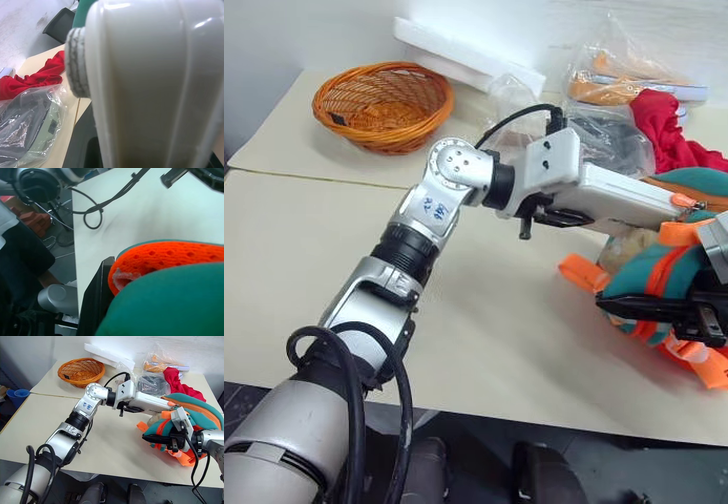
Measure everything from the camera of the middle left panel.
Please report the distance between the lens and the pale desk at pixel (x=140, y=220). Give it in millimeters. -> Estimated at 369 mm.
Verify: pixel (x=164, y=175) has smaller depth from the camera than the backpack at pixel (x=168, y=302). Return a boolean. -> False
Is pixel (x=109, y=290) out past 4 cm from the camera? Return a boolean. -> True
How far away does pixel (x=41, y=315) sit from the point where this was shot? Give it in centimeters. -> That's 35.6 cm.
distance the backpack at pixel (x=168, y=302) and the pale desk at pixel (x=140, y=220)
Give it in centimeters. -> Straight line: 33.8 cm.
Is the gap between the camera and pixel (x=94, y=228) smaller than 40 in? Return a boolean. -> True
